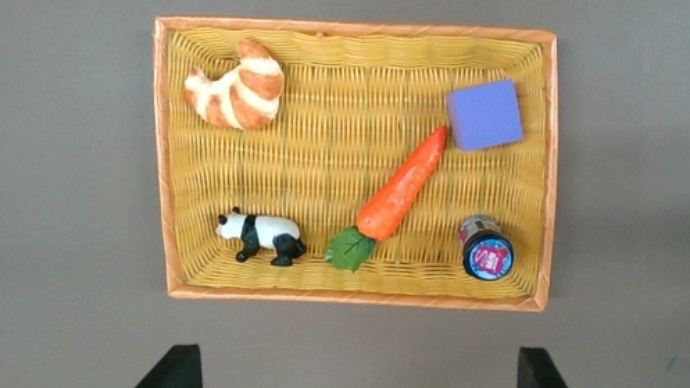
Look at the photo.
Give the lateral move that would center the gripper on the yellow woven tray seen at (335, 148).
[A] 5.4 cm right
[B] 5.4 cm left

B

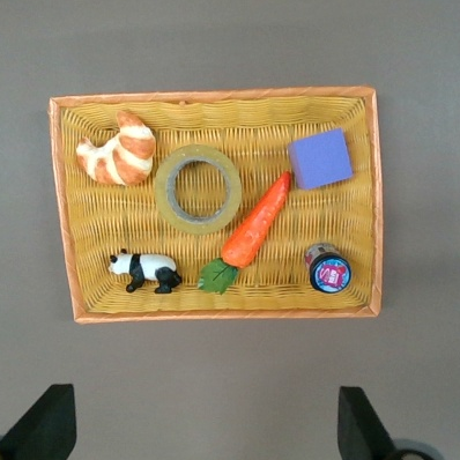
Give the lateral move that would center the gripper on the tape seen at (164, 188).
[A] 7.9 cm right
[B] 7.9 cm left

B

